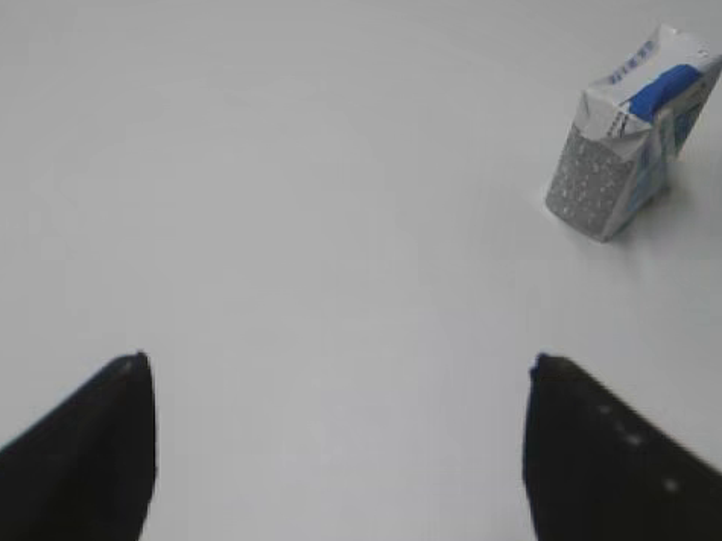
camera distance pixel (347, 294) minus pixel (449, 520)	0.05m
measured distance pixel (579, 66) to pixel (575, 350)	0.20m
pixel (677, 522) range from camera	0.08m
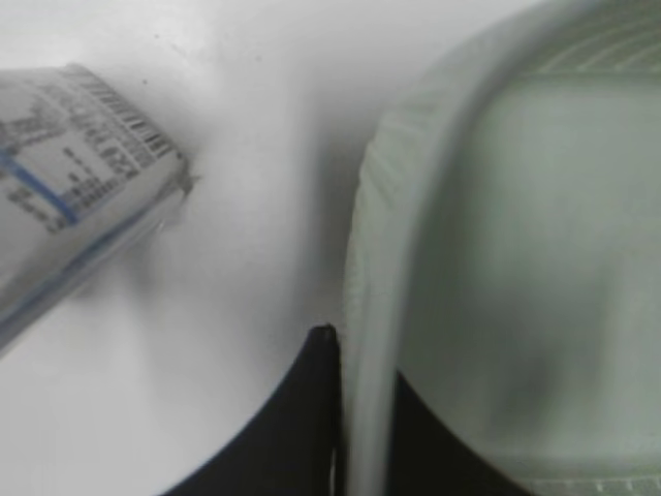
measured distance pixel (176, 363) to pixel (184, 181)	0.06m
pixel (245, 277) range from camera	0.16m
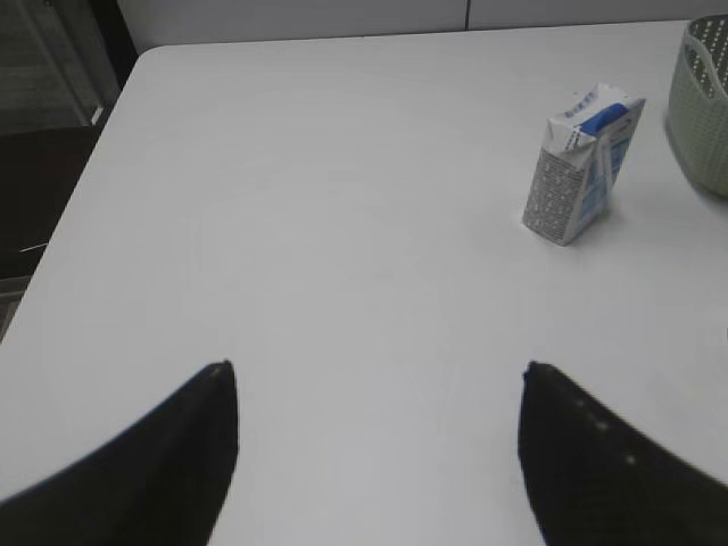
measured distance pixel (501, 80) to pixel (218, 90)	0.29m
pixel (443, 40) range from camera	0.64m
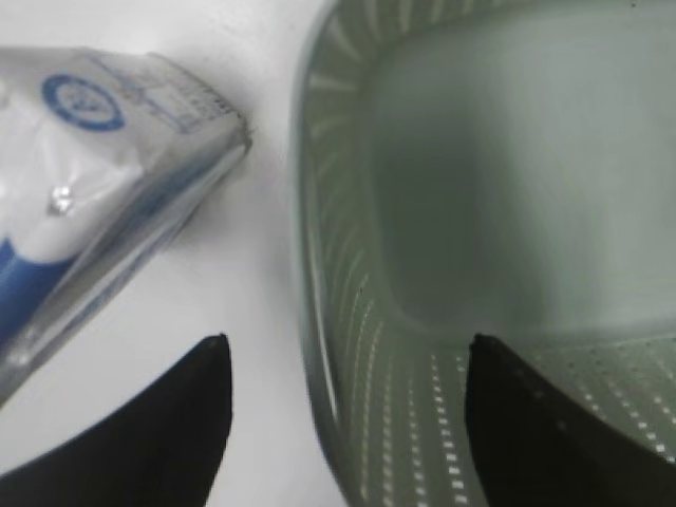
measured distance pixel (527, 193) to pixel (274, 186)	0.10m
pixel (548, 112) range from camera	0.19m
